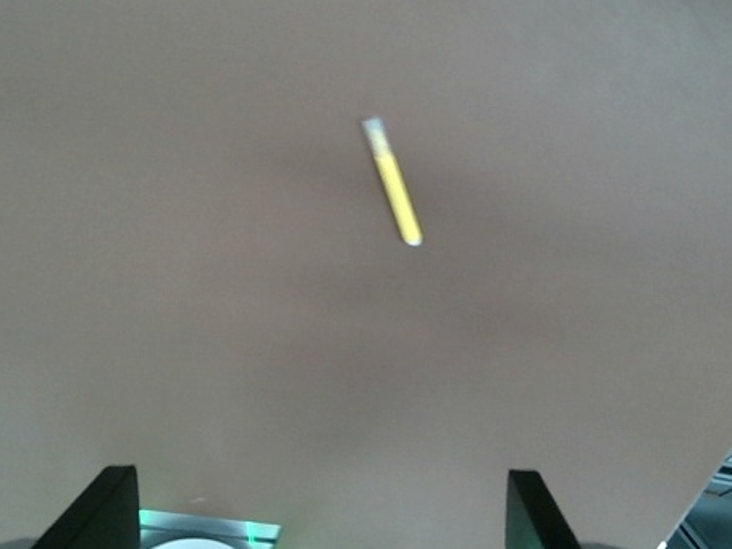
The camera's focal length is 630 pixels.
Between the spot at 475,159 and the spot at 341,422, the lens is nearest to the spot at 475,159.
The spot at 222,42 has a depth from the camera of 20 inches.
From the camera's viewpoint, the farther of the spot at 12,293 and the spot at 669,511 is the spot at 669,511.
